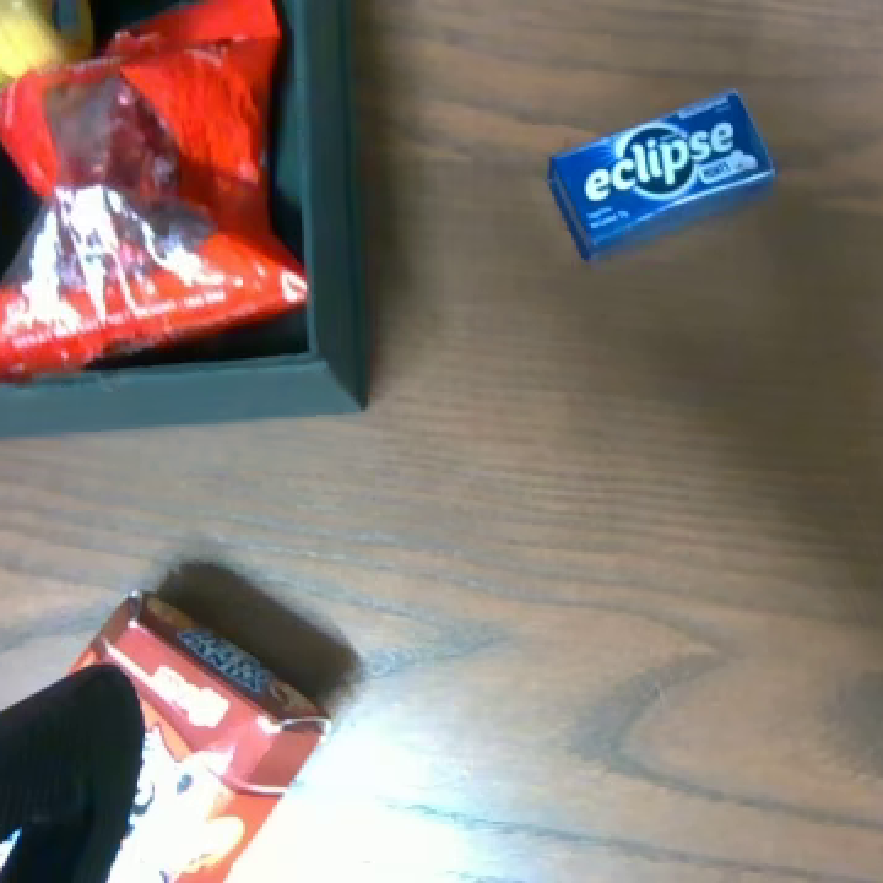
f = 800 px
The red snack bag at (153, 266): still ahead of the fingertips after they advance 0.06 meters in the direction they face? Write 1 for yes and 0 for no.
1

